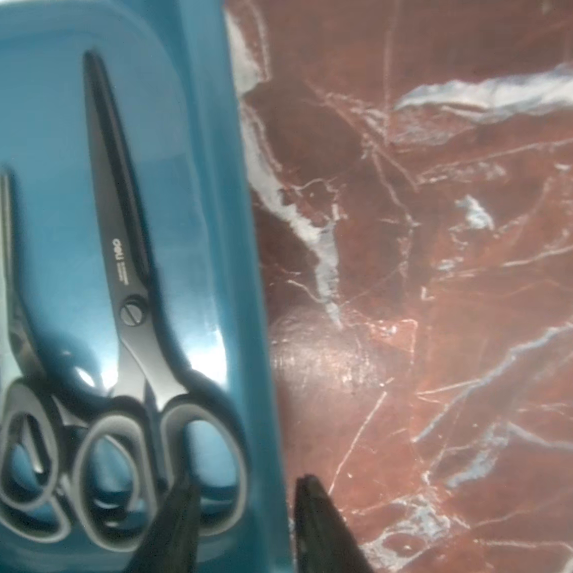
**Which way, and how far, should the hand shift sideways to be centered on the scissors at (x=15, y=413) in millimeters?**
90mm to the left

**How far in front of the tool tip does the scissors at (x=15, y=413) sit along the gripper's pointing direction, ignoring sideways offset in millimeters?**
37mm

